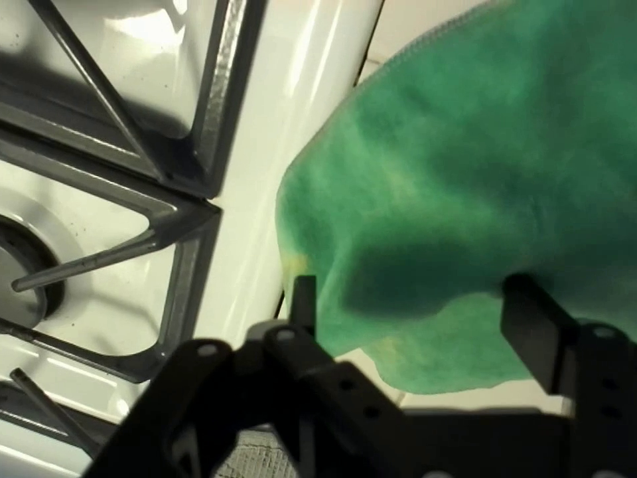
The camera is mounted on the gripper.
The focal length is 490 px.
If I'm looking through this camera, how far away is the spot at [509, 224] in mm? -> From the lens, the spot at [509, 224] is about 146 millimetres away.
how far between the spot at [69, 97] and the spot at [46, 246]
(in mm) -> Straight-line distance, the spot at [69, 97] to the spot at [46, 246]: 110 millimetres.
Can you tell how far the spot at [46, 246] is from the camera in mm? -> The range from the camera to the spot at [46, 246] is 311 millimetres.
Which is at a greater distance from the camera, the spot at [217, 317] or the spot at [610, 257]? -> Between the spot at [610, 257] and the spot at [217, 317], the one that lies farther from the camera is the spot at [217, 317].
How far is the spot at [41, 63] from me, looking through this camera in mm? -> The spot at [41, 63] appears at a camera distance of 258 millimetres.
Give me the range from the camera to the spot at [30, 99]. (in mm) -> The spot at [30, 99] is at a depth of 235 millimetres.
